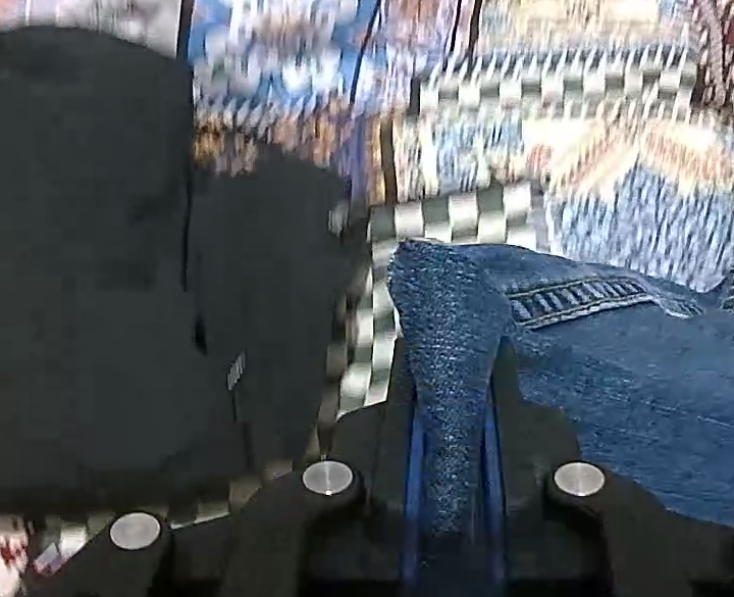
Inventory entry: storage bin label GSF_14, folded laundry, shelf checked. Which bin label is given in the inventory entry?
The bin label is GSF_14.

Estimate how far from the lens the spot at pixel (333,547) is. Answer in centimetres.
approximately 7.5 cm

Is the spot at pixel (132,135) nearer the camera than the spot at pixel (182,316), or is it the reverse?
the spot at pixel (182,316)

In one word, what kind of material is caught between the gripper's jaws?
Denim

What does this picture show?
A black gripper pinches a piece of blue fabric above a colourful patchwork-patterned cloth, with dark fabric lying to the left.

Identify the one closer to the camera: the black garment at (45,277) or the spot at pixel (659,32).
the black garment at (45,277)

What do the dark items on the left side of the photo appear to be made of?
They appear to be made of fabric.

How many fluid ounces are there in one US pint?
16 fluid ounces

